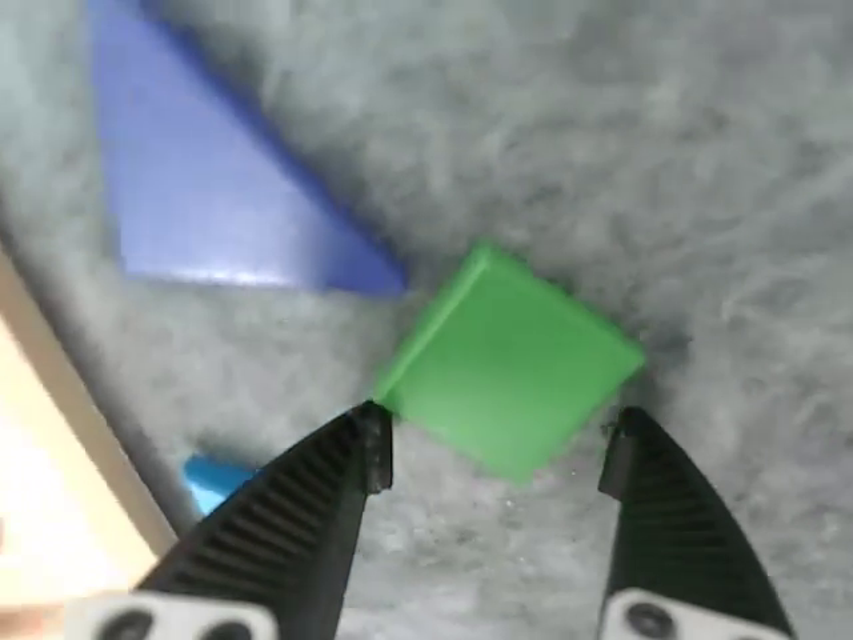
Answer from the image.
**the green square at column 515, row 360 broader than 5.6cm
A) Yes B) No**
B

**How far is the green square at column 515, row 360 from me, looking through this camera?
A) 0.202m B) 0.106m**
B

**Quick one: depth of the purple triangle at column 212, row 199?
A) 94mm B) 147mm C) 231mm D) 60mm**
A

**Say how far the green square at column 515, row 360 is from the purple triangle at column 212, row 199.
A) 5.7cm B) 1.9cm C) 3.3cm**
A

